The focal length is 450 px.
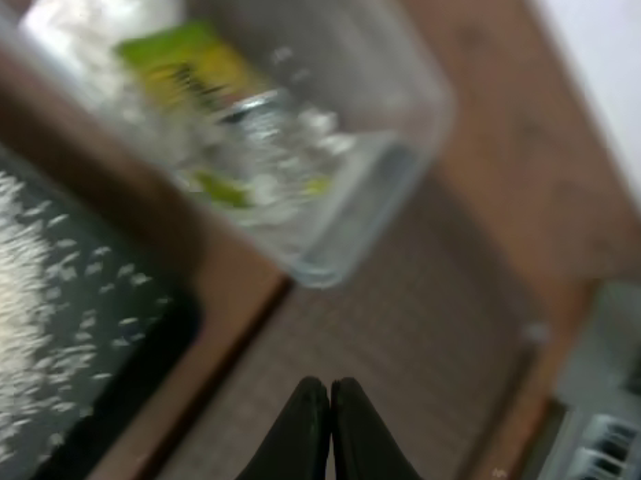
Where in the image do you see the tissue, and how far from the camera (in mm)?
[88,19], 217 mm

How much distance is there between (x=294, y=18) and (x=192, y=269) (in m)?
0.169

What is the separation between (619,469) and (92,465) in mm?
480

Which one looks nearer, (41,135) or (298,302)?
(41,135)

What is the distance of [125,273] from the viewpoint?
0.856ft

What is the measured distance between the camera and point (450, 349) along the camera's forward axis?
41.9 cm

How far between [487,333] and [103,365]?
1.142 ft

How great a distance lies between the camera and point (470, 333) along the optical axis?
1.411 feet

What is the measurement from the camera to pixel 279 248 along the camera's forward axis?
0.214 meters

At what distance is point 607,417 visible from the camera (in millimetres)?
468

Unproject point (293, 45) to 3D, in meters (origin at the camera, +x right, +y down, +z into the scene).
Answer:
(-0.018, -0.131, 0.300)

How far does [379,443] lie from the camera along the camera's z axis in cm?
6.4

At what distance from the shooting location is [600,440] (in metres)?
0.461

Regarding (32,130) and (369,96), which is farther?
(369,96)

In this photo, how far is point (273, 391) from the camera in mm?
324

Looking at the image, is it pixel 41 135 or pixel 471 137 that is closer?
pixel 41 135

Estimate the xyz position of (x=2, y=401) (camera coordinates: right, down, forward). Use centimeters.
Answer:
(-17.0, 8.6, 23.6)

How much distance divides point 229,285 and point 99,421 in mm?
109
